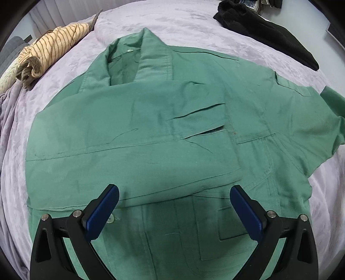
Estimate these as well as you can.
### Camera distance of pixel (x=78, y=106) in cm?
16.9

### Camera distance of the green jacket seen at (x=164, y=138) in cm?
15.2

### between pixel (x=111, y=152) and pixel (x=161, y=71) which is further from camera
pixel (x=161, y=71)

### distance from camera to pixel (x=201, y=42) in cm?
21.9

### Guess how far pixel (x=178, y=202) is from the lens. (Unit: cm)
13.1

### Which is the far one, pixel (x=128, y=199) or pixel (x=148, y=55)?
pixel (x=148, y=55)

